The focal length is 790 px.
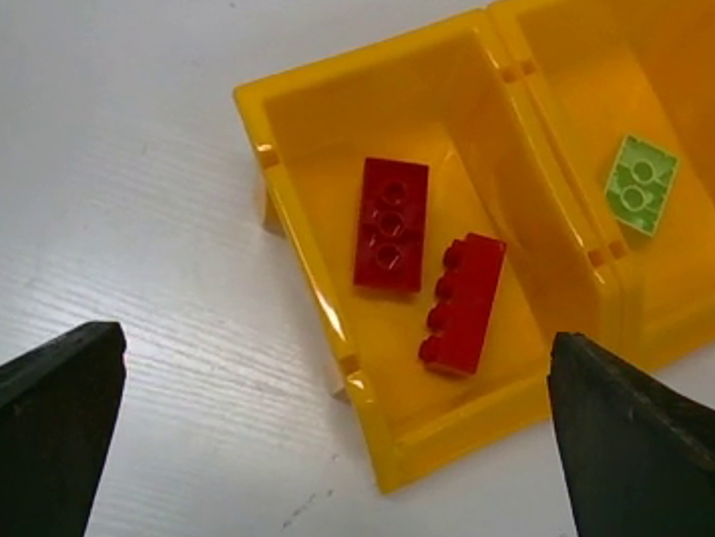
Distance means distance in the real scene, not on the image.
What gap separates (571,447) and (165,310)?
0.904 feet

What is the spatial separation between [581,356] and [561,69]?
31.9 cm

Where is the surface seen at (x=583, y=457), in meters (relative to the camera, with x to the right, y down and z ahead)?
(0.036, 0.030, 0.125)

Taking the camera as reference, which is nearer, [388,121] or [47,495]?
[47,495]

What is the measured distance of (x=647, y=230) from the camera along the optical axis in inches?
15.51

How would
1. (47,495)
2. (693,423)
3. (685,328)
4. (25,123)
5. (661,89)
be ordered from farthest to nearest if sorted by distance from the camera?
(661,89) > (25,123) > (685,328) > (47,495) > (693,423)

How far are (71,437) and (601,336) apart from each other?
257 mm

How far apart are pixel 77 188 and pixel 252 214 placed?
0.086m

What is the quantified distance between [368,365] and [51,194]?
17.5 centimetres

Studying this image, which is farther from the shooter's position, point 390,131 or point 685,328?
point 390,131

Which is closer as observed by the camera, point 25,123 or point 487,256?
point 487,256

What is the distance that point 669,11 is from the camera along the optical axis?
15.41 inches

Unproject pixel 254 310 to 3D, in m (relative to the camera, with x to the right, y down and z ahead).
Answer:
(-0.050, 0.020, 0.382)

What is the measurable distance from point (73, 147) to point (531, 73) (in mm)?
223

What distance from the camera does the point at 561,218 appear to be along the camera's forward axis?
0.329m

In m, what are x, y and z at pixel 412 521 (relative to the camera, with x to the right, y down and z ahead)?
(0.026, 0.118, 0.369)

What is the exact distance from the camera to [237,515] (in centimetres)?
36.1

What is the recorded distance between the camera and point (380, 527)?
1.203ft

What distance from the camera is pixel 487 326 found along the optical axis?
37.1 cm

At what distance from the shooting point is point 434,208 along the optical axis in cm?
40.0

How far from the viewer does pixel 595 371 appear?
12.1 centimetres

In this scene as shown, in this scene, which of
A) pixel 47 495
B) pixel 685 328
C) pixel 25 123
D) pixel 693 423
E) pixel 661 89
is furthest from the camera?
pixel 661 89

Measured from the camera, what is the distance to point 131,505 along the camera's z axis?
0.357m
